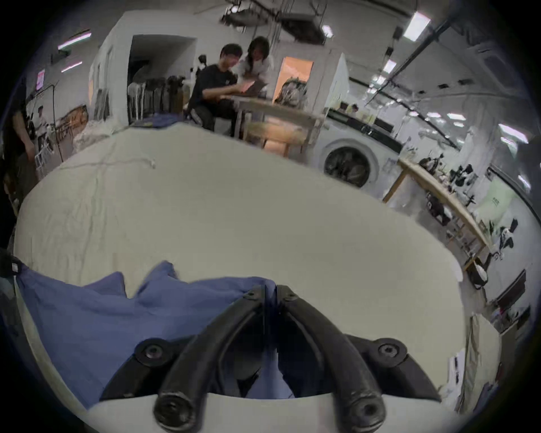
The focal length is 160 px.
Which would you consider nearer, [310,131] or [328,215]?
[328,215]

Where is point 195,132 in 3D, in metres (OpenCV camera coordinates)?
(-0.406, -0.456, 0.732)

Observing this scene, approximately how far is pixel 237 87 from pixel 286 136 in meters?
0.673

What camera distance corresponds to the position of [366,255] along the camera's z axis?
0.364 meters

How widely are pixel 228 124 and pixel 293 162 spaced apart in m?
1.507

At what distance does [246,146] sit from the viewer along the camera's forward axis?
704 mm

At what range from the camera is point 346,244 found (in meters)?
0.377

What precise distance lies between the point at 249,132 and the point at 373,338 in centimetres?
155.8

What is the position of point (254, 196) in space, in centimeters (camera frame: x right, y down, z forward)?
(-4.2, -5.5, 43.3)

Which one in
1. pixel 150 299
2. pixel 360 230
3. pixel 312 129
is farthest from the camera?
pixel 312 129

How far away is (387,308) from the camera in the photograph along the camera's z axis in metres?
0.259

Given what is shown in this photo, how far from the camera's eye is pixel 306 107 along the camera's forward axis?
1.182m

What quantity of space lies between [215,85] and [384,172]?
1648 mm

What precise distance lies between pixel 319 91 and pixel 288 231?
6165 millimetres

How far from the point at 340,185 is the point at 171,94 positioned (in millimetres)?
4929

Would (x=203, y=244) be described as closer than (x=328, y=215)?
Yes

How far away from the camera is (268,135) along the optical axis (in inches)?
53.38

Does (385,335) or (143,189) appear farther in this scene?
(143,189)

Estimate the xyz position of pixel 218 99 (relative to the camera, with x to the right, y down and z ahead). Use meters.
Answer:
(-0.489, -1.098, 1.206)

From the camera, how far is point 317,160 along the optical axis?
1140mm

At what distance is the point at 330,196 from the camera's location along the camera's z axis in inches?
20.78

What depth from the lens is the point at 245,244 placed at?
31.6 centimetres

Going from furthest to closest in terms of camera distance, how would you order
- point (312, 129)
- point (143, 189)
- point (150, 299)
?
1. point (312, 129)
2. point (143, 189)
3. point (150, 299)
